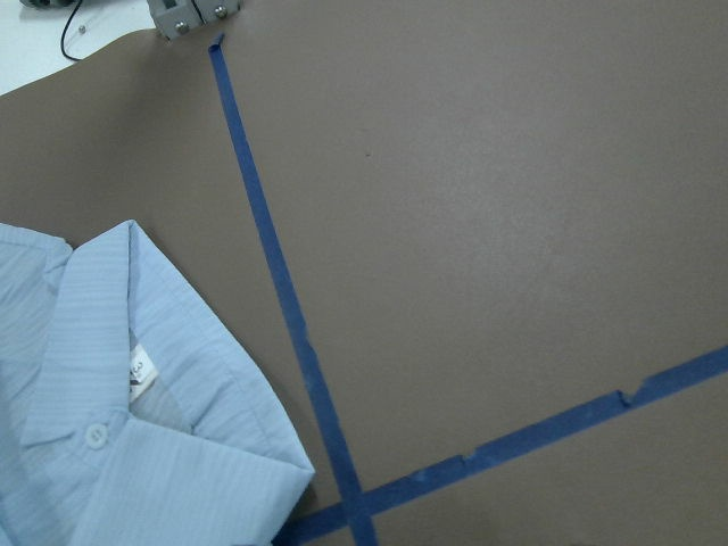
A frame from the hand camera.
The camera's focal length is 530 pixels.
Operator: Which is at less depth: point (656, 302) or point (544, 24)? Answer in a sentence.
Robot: Point (656, 302) and point (544, 24) differ in depth, and the closer of them is point (656, 302).
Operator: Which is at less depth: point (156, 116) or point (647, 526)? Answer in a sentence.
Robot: Point (156, 116) and point (647, 526) differ in depth, and the closer of them is point (647, 526).
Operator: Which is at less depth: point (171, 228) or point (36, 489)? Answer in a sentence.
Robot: Point (171, 228) and point (36, 489) differ in depth, and the closer of them is point (36, 489).
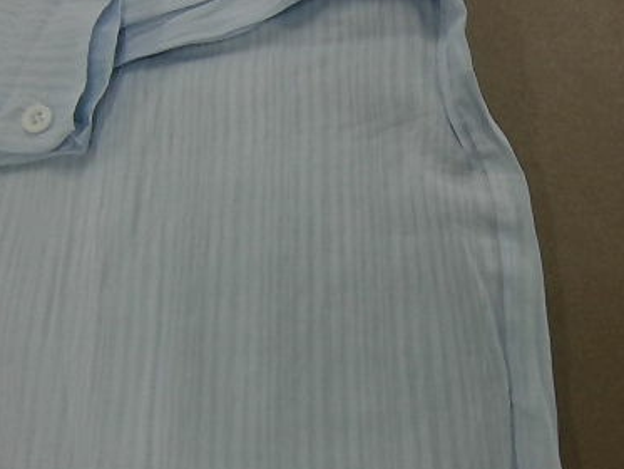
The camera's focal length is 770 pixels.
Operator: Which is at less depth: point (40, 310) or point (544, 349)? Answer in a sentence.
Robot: Point (40, 310) and point (544, 349) differ in depth, and the closer of them is point (544, 349).
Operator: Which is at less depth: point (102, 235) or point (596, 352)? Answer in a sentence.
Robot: Point (102, 235) and point (596, 352) differ in depth, and the closer of them is point (596, 352).
